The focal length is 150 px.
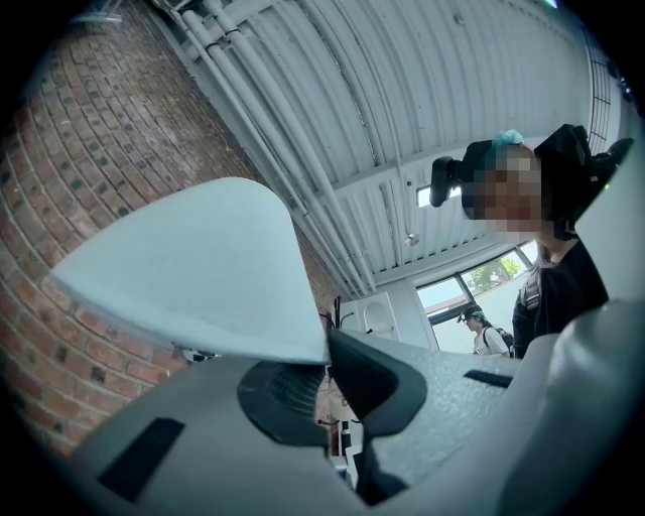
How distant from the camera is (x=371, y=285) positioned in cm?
226.4

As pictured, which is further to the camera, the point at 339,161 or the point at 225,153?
the point at 339,161

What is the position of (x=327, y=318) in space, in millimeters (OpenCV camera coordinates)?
(34, 595, 1377)

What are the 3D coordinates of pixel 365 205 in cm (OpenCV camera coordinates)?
(50.6, -61.8, 175.8)

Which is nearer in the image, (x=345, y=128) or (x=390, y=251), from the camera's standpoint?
(x=345, y=128)

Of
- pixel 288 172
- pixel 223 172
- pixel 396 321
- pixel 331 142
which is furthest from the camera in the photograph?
pixel 396 321

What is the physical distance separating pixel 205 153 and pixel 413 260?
3.04 m

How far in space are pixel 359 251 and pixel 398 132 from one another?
1.33 m

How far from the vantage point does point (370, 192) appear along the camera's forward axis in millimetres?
1639

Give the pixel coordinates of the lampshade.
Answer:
[191,272]

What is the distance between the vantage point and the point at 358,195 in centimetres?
166.2

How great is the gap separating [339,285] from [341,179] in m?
1.41

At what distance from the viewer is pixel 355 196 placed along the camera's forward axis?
1670 millimetres

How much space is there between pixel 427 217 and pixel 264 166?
82.62 inches

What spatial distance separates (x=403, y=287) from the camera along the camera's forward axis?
2.45 metres

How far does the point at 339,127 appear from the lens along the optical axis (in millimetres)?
1154

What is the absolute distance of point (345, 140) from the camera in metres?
1.24

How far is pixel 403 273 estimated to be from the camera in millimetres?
2507
